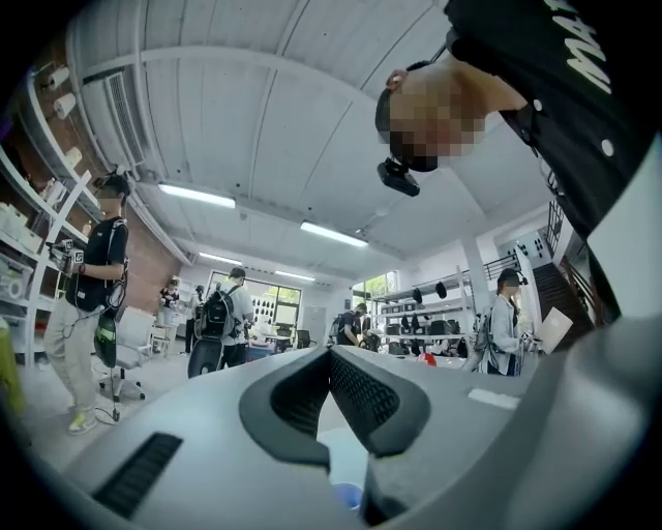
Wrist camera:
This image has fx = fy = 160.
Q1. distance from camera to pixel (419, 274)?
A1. Approximately 323.9 inches.

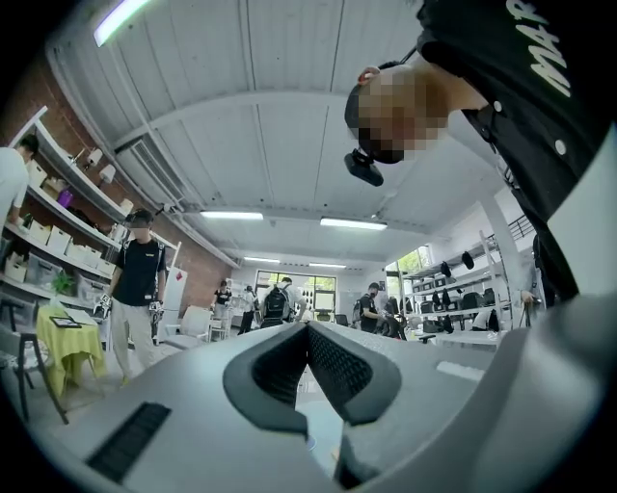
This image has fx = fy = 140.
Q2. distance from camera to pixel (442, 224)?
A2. Approximately 99.3 inches.

